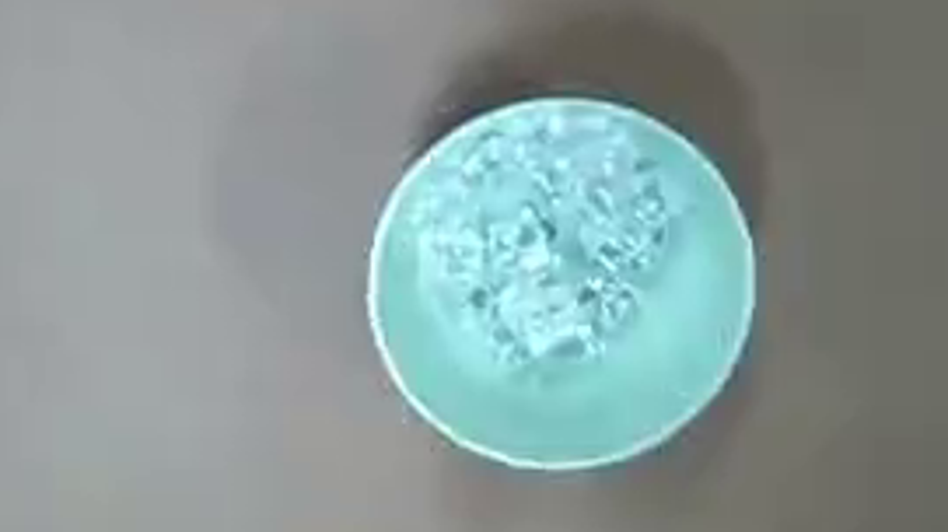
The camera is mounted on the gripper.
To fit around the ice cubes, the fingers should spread 3.7 inches.
